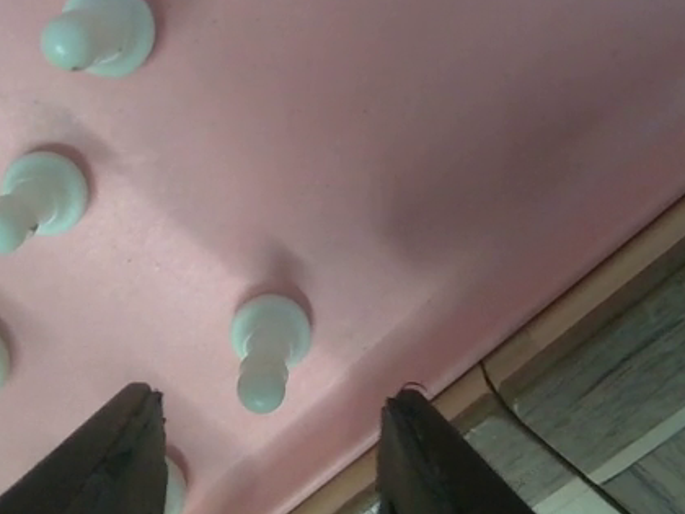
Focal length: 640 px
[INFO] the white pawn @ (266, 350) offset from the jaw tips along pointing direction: 2.2cm
